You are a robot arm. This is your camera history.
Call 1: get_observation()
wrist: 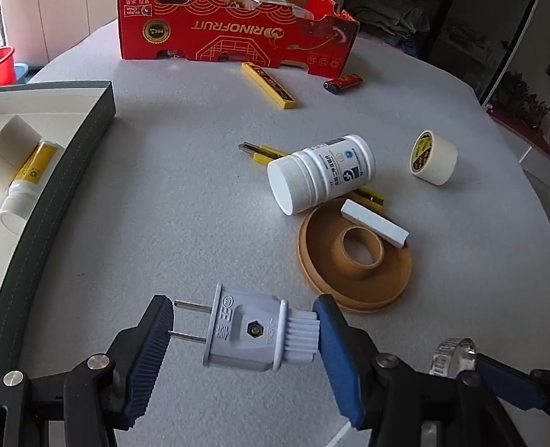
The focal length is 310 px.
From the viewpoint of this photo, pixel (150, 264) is 17.2 centimetres away.
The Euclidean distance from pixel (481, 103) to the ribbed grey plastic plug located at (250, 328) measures 184.0 centimetres.
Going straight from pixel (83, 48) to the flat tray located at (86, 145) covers 26.3 centimetres.
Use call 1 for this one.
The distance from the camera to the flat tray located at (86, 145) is 19.3 centimetres.
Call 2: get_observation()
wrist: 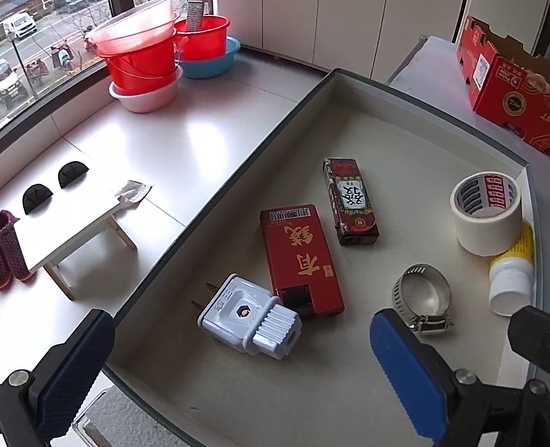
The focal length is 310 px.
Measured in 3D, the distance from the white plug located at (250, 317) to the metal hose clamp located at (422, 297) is 10.6 centimetres.
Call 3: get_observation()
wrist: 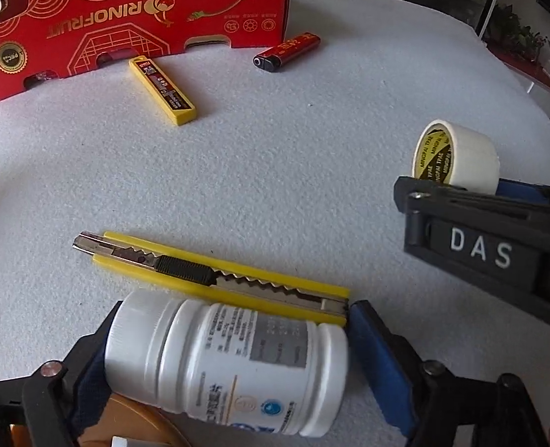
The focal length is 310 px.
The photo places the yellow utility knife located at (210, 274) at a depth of 11.7 centimetres.
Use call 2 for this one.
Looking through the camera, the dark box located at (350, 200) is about 18.7 centimetres away.
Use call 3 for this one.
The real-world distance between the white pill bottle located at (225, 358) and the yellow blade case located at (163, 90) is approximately 17.1 centimetres.
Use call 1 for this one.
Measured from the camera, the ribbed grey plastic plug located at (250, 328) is 10.4 centimetres away.
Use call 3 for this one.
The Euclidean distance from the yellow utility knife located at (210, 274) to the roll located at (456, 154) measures 12.1 centimetres.
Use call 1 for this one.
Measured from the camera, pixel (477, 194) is 30.3 centimetres away.
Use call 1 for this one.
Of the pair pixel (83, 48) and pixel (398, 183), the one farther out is pixel (83, 48).
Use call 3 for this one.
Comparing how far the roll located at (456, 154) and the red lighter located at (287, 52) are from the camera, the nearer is the roll.
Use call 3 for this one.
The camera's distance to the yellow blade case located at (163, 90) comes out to 17.8 centimetres.
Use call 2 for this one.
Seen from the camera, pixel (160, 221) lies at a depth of 84.0 centimetres.
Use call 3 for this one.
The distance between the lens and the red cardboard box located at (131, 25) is 18.2 centimetres.
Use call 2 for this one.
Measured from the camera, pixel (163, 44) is 96.9 centimetres away.
